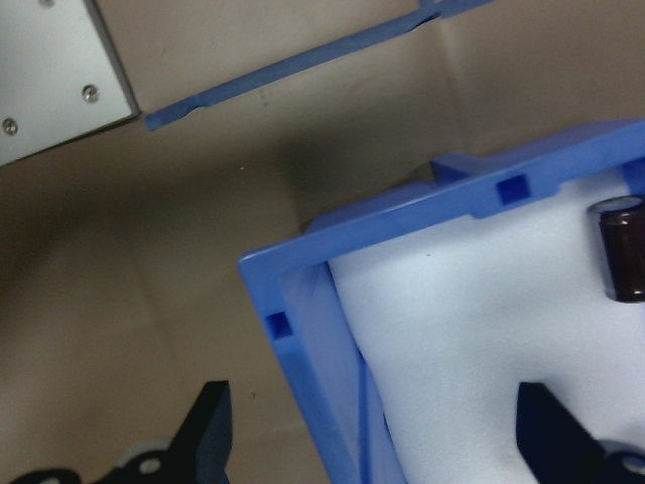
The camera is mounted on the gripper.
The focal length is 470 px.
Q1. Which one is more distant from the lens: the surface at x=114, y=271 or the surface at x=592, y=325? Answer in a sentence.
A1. Depth comparison of the surface at x=114, y=271 and the surface at x=592, y=325: the farther is the surface at x=114, y=271.

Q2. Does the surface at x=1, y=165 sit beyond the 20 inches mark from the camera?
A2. No

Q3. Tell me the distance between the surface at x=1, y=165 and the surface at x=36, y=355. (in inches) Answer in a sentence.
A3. A string stretched from the surface at x=1, y=165 to the surface at x=36, y=355 would measure 5.4 inches.

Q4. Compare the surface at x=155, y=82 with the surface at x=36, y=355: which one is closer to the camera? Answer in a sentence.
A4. Between the surface at x=155, y=82 and the surface at x=36, y=355, the one closer to the camera is the surface at x=155, y=82.

